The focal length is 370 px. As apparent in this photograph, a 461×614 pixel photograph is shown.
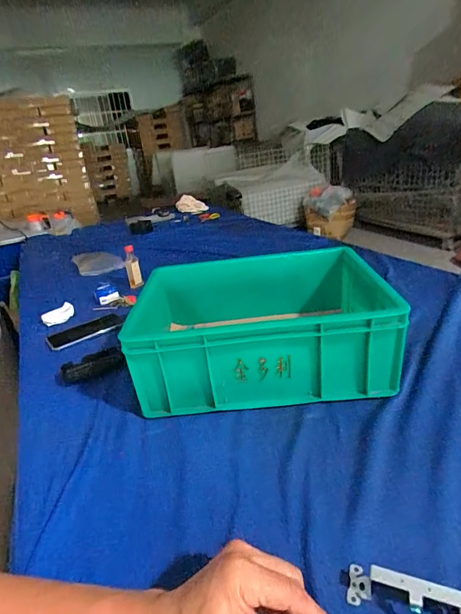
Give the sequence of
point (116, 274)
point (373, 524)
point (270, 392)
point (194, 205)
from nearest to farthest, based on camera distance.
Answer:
point (373, 524), point (270, 392), point (116, 274), point (194, 205)

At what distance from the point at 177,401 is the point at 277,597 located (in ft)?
1.045

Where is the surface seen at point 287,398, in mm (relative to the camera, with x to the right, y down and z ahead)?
(85, 138, 560)

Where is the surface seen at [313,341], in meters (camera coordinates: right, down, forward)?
(0.113, 0.046, 0.508)

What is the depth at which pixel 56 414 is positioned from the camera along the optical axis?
25.02 inches

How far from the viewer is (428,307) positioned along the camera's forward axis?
0.764 m

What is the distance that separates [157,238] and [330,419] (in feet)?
4.364

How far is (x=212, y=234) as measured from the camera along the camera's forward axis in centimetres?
168.6

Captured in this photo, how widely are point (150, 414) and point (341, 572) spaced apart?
327mm

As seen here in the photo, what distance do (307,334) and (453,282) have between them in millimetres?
552

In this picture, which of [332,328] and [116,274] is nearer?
[332,328]

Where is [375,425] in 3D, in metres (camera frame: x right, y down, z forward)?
(0.197, 0.162, 0.507)

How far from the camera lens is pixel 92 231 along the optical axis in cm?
165.7

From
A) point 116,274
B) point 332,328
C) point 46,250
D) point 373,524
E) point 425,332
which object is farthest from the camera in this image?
point 46,250

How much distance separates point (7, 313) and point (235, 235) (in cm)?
105.0

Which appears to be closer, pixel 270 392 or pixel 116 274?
pixel 270 392

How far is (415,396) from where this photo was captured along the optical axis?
0.546 m

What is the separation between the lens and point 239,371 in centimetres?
53.9

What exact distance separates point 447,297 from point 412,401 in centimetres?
36.4

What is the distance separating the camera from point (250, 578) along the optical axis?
0.276 m

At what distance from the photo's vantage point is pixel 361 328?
19.69 inches

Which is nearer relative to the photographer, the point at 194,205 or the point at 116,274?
the point at 116,274

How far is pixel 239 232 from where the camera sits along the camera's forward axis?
169.8cm
